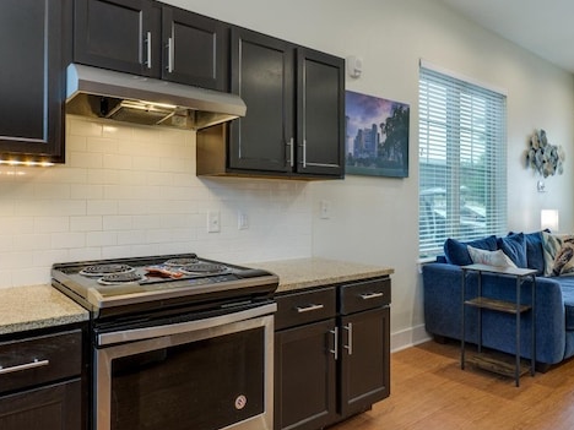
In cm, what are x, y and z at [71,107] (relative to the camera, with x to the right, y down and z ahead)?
(-95, -48, 198)

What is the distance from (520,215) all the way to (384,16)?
2988 mm

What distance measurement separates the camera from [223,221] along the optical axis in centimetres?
270

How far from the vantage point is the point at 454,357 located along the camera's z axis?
3652 mm

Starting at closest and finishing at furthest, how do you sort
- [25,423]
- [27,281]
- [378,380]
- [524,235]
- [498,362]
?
[25,423]
[27,281]
[378,380]
[498,362]
[524,235]

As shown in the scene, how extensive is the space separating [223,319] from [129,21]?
1355 millimetres

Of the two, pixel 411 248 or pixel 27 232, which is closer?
pixel 27 232

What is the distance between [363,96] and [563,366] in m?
2.58

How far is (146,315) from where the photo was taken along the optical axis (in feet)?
5.42

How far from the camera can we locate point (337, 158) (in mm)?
2794

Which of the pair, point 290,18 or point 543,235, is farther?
point 543,235

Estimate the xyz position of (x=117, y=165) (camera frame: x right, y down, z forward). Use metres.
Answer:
(-0.87, -0.25, 2.29)

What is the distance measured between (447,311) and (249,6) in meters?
2.84

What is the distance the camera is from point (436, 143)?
4202 millimetres

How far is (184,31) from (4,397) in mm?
1657

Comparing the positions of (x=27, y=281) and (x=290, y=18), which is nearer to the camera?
(x=27, y=281)

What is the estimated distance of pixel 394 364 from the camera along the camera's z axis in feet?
11.5

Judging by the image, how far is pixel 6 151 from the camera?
1.69m

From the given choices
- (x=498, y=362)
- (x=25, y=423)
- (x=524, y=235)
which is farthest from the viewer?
(x=524, y=235)

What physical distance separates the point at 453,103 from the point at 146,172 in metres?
3.22

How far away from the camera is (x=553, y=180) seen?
6.00 m

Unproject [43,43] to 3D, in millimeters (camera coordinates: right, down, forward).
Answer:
(-953, -673, 1747)

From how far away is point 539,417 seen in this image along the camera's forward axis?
2.67m
